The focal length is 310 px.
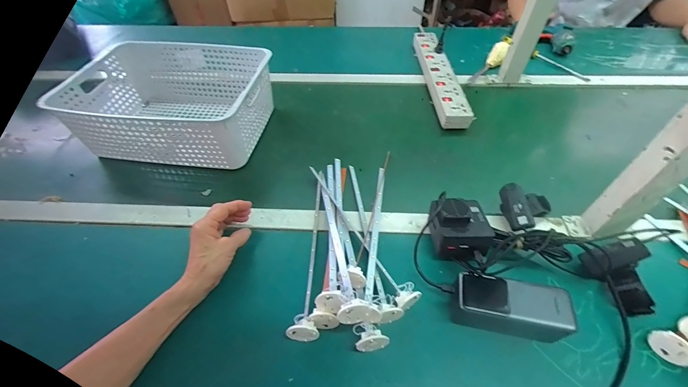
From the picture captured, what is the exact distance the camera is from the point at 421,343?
1.279ft

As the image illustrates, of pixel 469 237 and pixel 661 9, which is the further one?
pixel 661 9

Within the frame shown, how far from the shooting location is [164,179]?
1.947 ft

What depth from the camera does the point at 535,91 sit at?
764 millimetres

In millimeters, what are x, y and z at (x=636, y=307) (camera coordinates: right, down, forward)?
(371, 145, 396)

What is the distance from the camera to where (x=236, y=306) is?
40.8cm

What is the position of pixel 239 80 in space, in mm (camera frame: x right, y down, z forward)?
(-237, -257, 708)

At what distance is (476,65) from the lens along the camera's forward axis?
82.9 cm

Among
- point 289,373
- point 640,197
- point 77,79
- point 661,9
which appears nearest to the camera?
point 289,373

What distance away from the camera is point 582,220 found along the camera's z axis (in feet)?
1.627

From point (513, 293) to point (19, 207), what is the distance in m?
0.810

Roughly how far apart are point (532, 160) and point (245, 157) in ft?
1.804

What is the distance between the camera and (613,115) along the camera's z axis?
0.693 m

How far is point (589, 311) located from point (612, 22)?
1.209 meters

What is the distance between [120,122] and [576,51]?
3.685 ft

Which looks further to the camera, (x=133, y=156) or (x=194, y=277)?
(x=133, y=156)

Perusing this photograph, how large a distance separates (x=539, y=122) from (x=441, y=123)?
231mm

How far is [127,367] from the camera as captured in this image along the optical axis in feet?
1.171

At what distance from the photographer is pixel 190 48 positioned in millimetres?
683

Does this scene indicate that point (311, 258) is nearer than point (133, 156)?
Yes

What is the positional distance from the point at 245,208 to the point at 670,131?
552 mm

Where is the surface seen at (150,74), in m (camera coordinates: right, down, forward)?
(-0.432, -0.267, 0.696)

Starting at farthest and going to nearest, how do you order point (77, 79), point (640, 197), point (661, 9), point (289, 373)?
point (661, 9) > point (77, 79) > point (640, 197) > point (289, 373)
